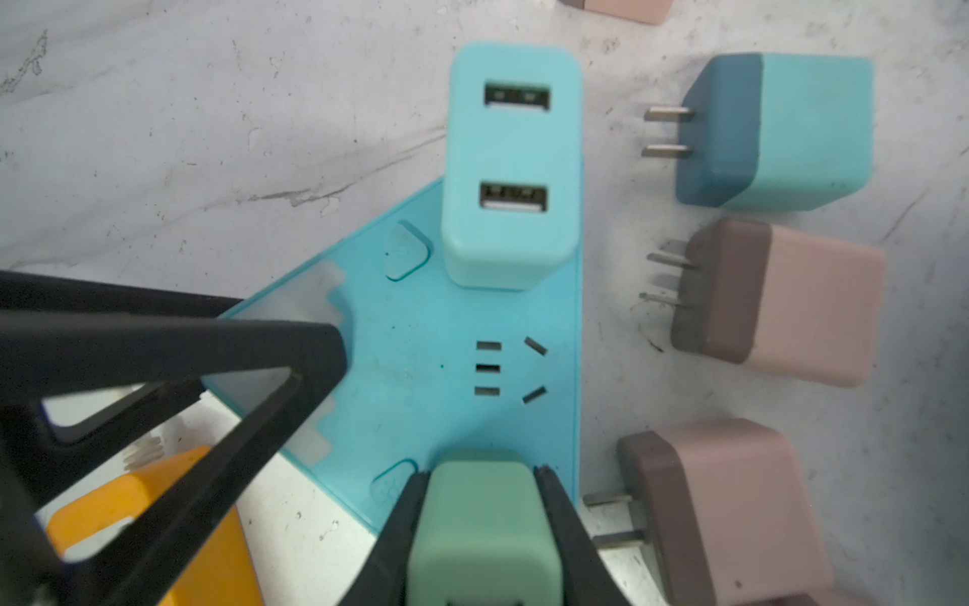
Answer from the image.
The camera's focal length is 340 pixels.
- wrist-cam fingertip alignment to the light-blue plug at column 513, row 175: Right: 0.01 meters, then up: 0.08 meters
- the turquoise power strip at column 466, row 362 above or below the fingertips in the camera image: Above
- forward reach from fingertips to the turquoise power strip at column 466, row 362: 0.02 meters
